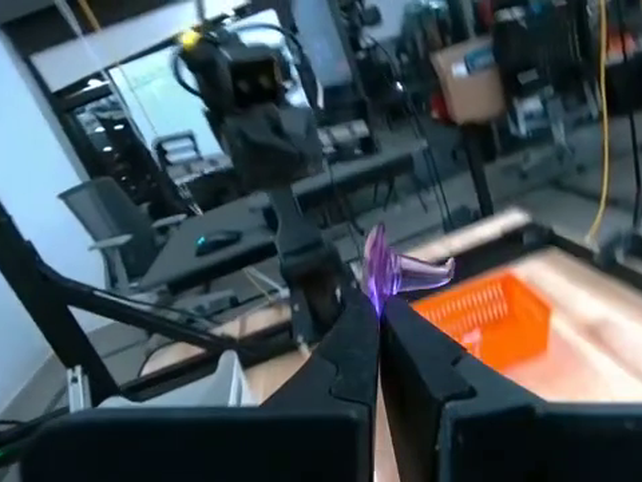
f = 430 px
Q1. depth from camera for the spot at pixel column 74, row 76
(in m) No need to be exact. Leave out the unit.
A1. 3.28

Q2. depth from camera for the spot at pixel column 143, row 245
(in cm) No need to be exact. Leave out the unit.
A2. 290

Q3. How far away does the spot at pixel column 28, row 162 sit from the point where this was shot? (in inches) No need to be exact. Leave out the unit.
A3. 119

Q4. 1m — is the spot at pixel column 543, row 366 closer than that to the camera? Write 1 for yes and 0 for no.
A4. 1

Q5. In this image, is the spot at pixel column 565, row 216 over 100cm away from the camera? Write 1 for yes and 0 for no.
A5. 1

